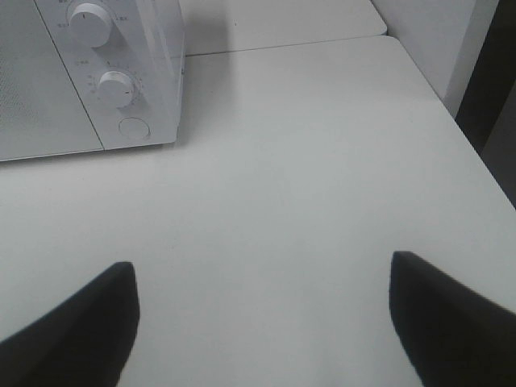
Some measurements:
the round button at x=90, y=20 left or right of hand: left
jaw tips to the round button at x=90, y=20 forward along the approach axis (mm): 313
wrist cam up-down from the gripper axis to the round button at x=90, y=20 (mm; count down as positive): -75
